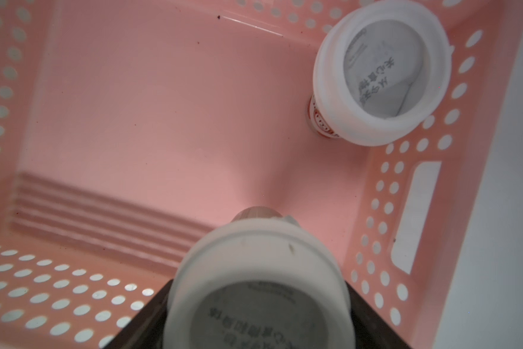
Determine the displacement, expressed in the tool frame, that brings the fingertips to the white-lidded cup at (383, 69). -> 7.5 cm to the right, 8.8 cm up, 6.7 cm forward
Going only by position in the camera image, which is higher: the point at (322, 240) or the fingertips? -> the point at (322, 240)
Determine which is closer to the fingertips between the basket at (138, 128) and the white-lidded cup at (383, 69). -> white-lidded cup
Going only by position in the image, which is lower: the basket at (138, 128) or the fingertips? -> the fingertips
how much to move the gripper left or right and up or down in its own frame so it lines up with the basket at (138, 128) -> 10.7 cm to the left, 4.4 cm up
